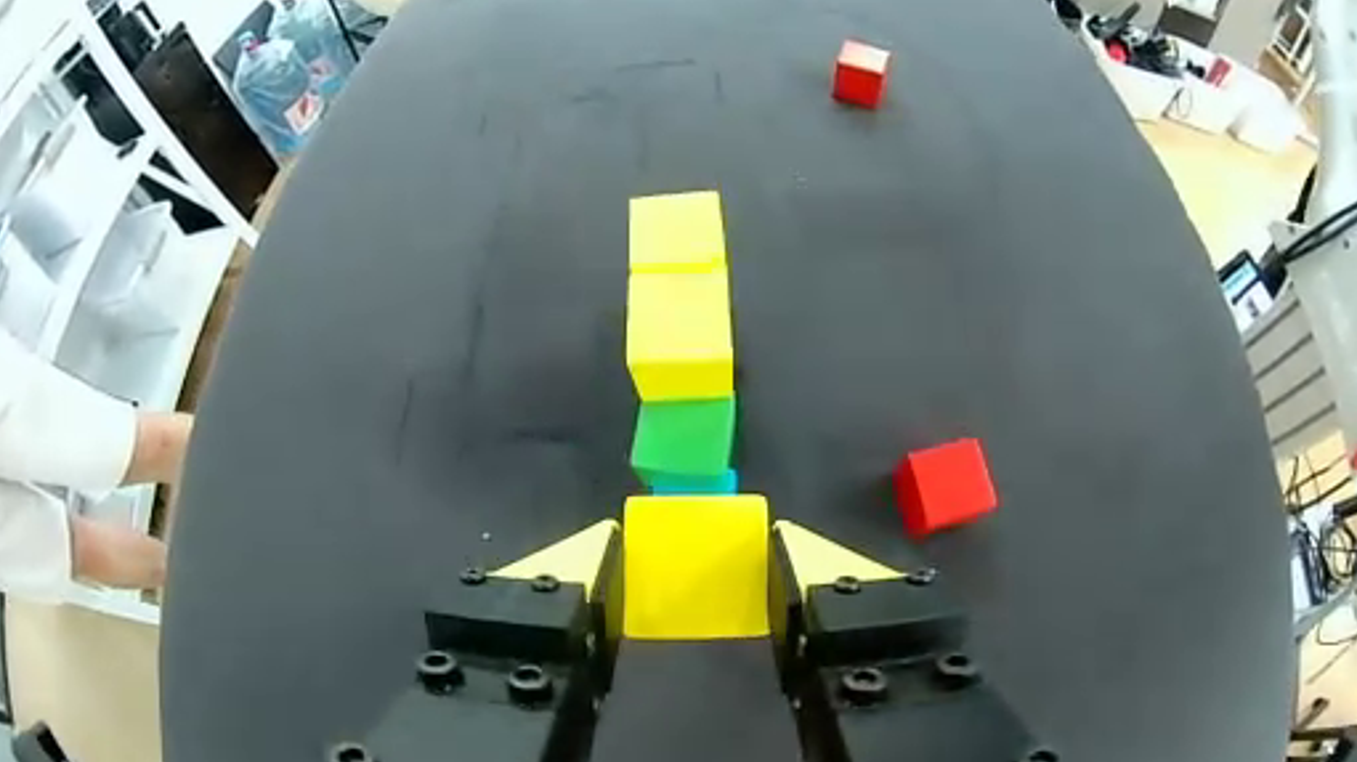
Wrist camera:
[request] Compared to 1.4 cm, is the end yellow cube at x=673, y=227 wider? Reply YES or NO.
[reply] YES.
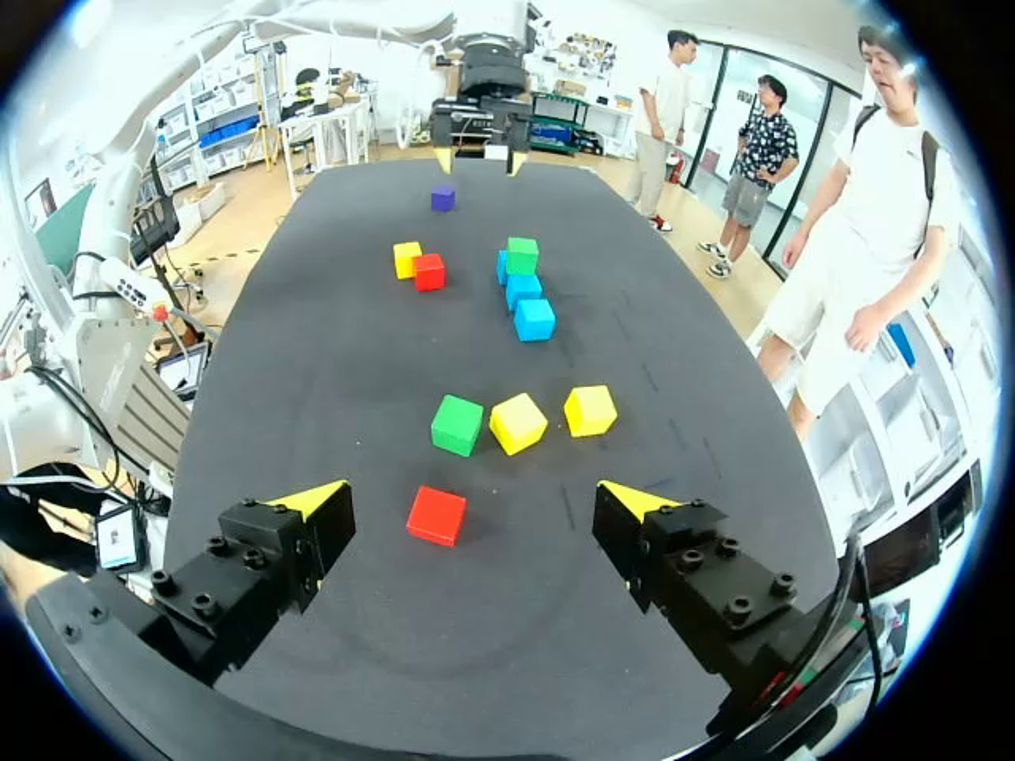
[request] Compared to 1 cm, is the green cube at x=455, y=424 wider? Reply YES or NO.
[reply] YES.
